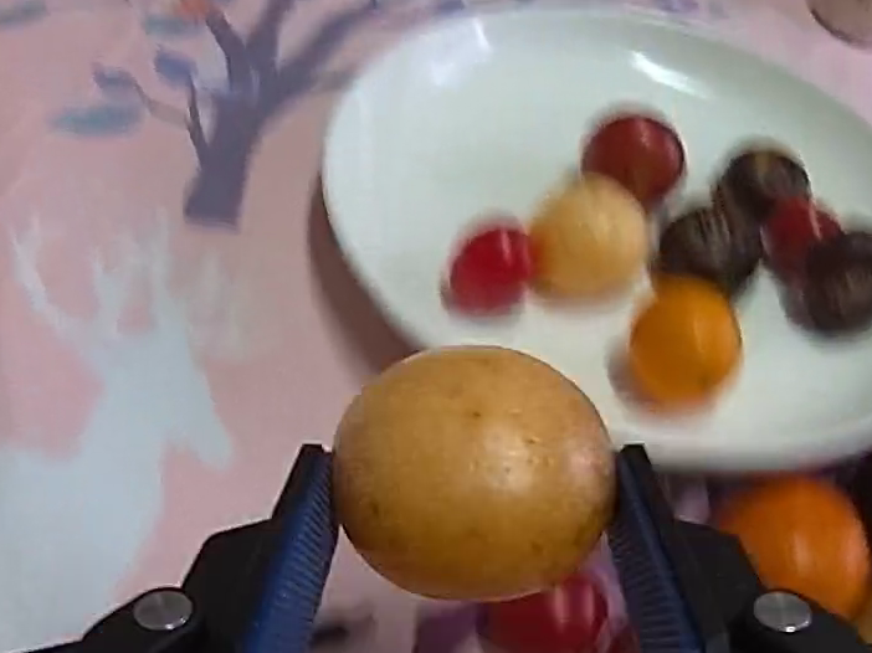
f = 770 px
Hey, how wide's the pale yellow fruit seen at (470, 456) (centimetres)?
4.2
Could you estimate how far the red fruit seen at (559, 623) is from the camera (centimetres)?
17.4
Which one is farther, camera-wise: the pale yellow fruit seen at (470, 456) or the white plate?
white plate
